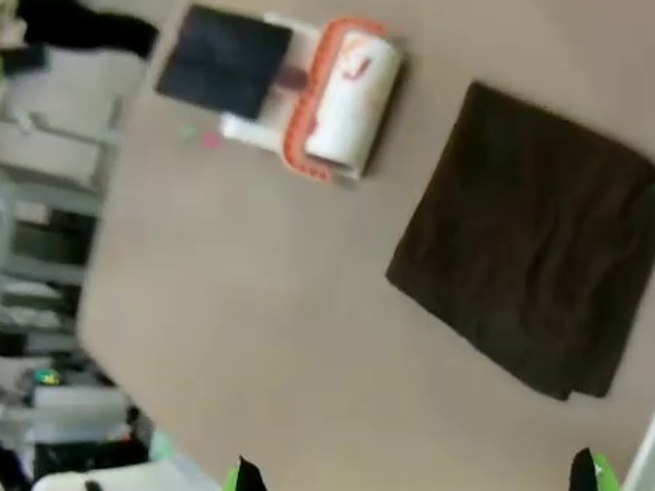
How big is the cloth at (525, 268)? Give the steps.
Real size: about 16.1 cm
Edges: (487, 353), (588, 130)
Size in the image = sqrt((588 - 487)^2 + (353 - 130)^2) = 245 px
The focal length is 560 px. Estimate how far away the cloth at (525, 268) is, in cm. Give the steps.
Distance = focal length * real size / size in the image = 560 * 16.1 / 245 = 36.8 cm
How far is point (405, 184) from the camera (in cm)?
42.8
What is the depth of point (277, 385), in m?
0.492
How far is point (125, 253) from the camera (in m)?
0.687
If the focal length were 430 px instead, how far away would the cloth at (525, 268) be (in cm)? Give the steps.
Distance = focal length * real size / size in the image = 430 * 16.1 / 245 = 28.3 cm
